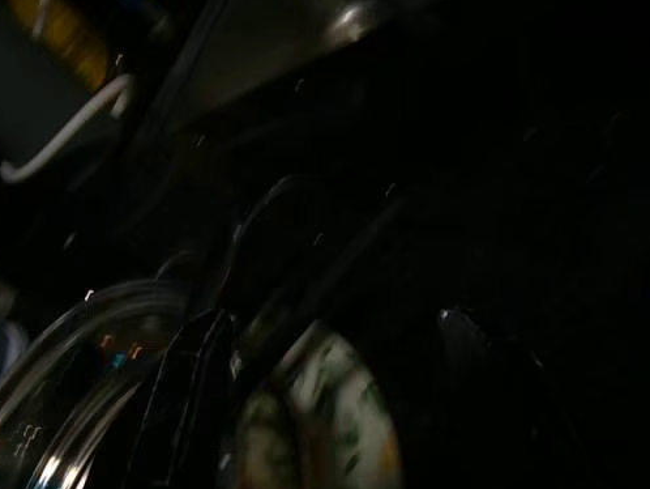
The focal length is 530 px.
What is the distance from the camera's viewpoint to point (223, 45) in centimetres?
67.2

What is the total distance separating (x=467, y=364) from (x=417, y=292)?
109 mm

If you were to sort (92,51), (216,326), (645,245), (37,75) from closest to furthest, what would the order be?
(216,326) → (645,245) → (37,75) → (92,51)

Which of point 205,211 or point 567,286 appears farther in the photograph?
point 205,211

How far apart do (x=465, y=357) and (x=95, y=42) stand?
2.121 ft

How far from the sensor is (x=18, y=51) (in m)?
0.47

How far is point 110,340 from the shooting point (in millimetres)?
243

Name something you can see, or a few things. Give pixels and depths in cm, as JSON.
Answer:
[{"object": "bowl", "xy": [20, 463], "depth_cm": 21.8}]

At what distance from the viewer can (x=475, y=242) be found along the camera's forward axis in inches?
7.90

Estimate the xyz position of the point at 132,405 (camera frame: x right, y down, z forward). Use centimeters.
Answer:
(-2.8, 2.4, 7.6)

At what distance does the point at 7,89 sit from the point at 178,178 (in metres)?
0.20

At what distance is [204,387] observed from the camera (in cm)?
8.1

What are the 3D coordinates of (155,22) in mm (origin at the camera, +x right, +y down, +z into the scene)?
(-217, -284, 677)

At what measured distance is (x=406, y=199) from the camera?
9.23 inches

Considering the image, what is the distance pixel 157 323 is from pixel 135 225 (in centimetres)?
18.5

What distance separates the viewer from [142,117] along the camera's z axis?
58.6cm

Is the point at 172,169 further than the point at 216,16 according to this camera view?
No

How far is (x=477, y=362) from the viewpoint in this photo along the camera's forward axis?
0.09 meters
